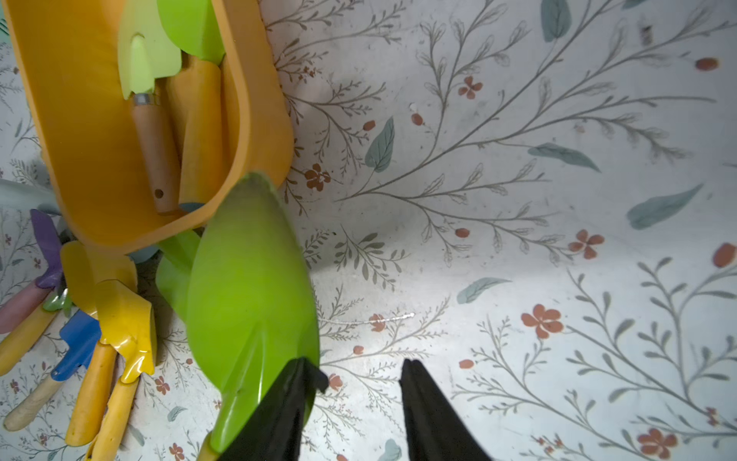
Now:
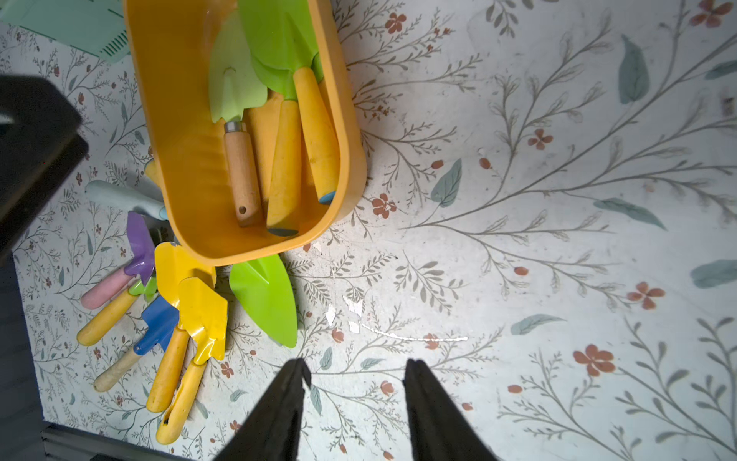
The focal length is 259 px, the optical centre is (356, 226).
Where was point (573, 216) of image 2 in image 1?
[509, 168]
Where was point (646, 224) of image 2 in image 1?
[581, 167]
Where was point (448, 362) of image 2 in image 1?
[397, 343]
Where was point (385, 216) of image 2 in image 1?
[319, 188]
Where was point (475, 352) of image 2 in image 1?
[422, 329]
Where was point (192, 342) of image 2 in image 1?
[121, 357]
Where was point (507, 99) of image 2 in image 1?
[434, 48]
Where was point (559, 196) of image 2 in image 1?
[493, 147]
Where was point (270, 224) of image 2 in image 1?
[182, 199]
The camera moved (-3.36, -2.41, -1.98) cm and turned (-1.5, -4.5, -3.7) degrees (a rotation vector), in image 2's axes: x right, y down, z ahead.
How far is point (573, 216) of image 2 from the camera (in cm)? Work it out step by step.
Same point in image 1: (509, 168)
Lens distortion: small
Without the rotation = (509, 168) rotated by (1.5, 4.5, 3.7) degrees = (543, 169)
Parallax in y = 169 − 216 = -47 px
Pixels from centre = 169 − 226 = -57 px
Depth = (focal length × move down − pixels from centre × move ahead) / parallax = (259 × (-2.41) − (-57) × (-1.98)) / (-47) = (-624.19 − 112.86) / (-47) = -737.05 / (-47) = 15.7 cm
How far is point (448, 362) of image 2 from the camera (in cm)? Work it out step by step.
Same point in image 1: (397, 343)
Lens distortion: small, but non-square pixels can throw off triangulation
Depth by eye ≈ 19.9 cm
